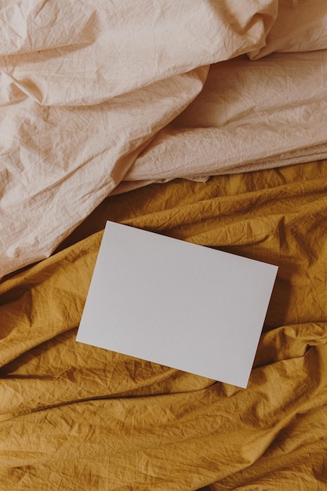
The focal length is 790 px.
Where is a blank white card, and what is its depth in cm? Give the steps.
Location: (176, 303)
Edge pixels: (92, 278), (261, 329)
Size in the image = √((261 − 92)² + (329 − 278)²) = 177 px
Real size ≈ 20.8 cm
Distance = focal length × real size ÷ size in the image = 790 × 20.8 ÷ 177 = 92.8 cm
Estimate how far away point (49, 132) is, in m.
0.886
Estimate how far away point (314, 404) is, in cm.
94.8
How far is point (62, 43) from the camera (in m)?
0.859
